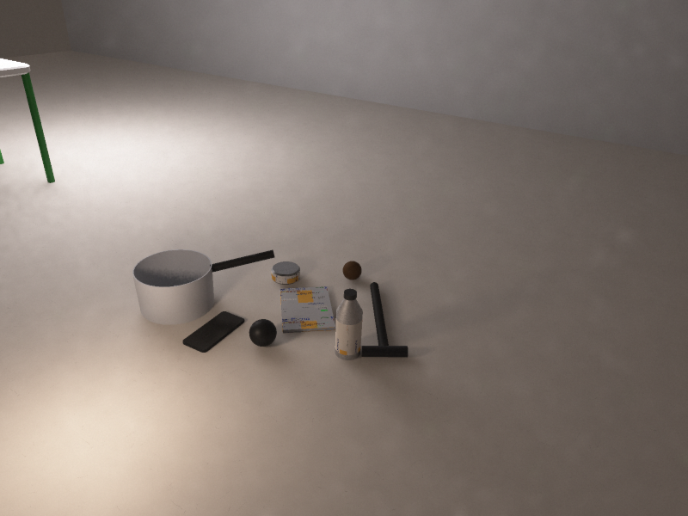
How much farther the pot near 178,273 is than the bottle near 348,327 from the camera: 0.29 m.
The vector from the bottle near 348,327 to the ball near 262,333 has a length of 0.21 m.
The range offset of point 150,181 beyond the ball near 262,333 is 0.98 m.
From the camera's viewpoint, the closer of point 49,236 and the hammer near 381,332 is the hammer near 381,332.
Measured from the camera, point 358,285 is 1.57 m away.
The estimated distance from the hammer near 381,332 to point 110,269 is 0.85 m.
Comparing how far point 180,260 and point 345,352 are from the camera, the nearer is point 345,352.
Along the camera's viewing axis, point 110,269 is 1.60 m out.
